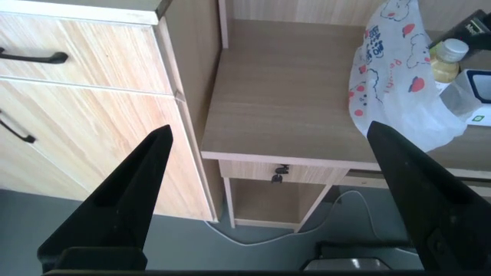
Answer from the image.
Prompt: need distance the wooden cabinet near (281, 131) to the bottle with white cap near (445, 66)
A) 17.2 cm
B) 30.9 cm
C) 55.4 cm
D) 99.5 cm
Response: B) 30.9 cm

